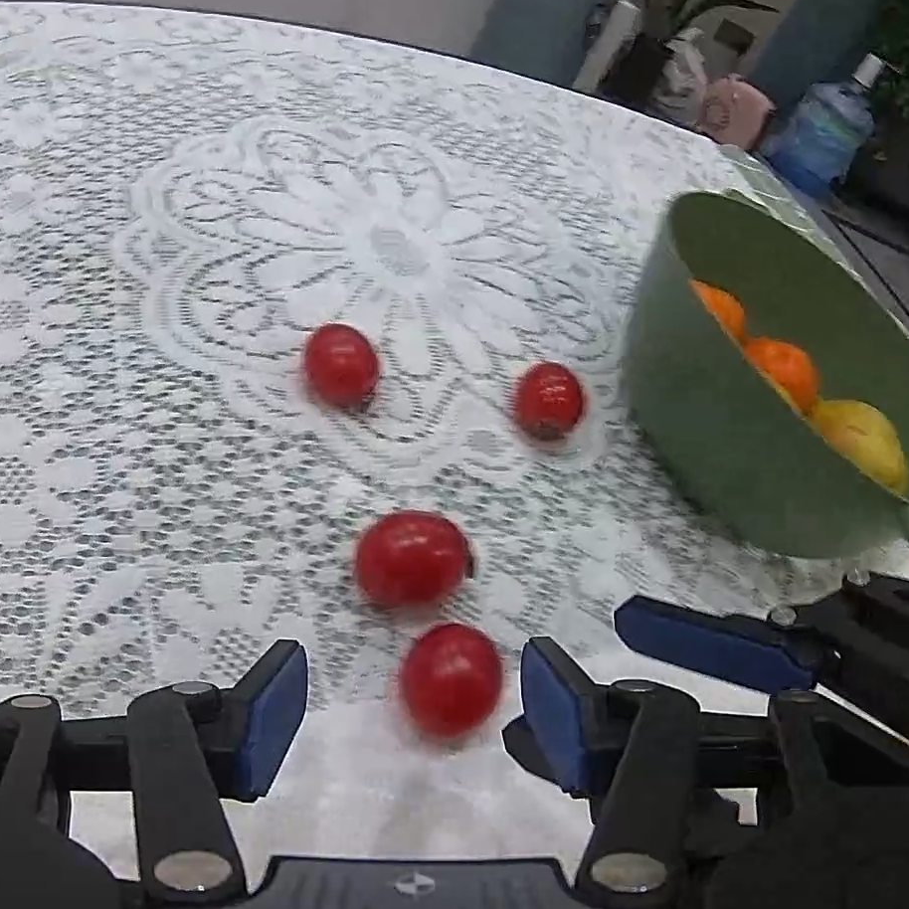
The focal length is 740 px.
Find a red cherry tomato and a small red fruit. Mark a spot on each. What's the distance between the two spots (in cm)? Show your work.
Red cherry tomato: pixel (451, 674), depth ≈ 19.7 cm
Small red fruit: pixel (340, 360), depth ≈ 25.6 cm
Difference across the image ≈ 10.1 cm
Depth difference = 25.6 - 19.7 = 5.9 cm
Total distance = sqrt(difference across the image^2 + depth difference^2) = sqrt(10.1^2 + 5.9^2) = 11.7 cm
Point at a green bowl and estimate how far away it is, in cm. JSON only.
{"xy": [733, 446], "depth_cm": 26.2}
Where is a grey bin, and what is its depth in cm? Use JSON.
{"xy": [556, 1], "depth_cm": 137.0}
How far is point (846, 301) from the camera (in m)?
0.360
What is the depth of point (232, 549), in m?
0.222
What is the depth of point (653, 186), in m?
0.521
